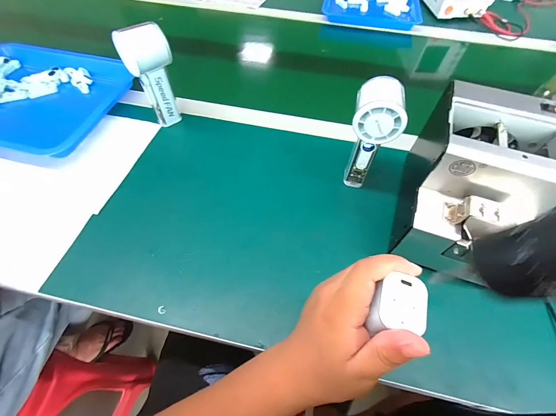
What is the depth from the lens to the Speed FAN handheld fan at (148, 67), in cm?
43.7
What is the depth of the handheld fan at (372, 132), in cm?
37.5
